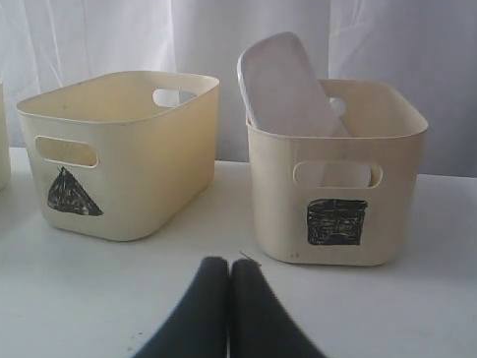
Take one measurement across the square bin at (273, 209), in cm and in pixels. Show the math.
Real size ~ 14.9 cm
Edge pixels: (251, 169), (416, 175)
Size in the image = sqrt((416 - 251)**2 + (175 - 169)**2) = 165 px
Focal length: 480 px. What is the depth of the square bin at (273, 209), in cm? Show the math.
Distance = focal length * real size / size in the image = 480 * 14.9 / 165 = 43.3 cm
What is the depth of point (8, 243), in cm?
55.0
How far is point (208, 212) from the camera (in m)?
0.595
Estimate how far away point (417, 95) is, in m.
0.723
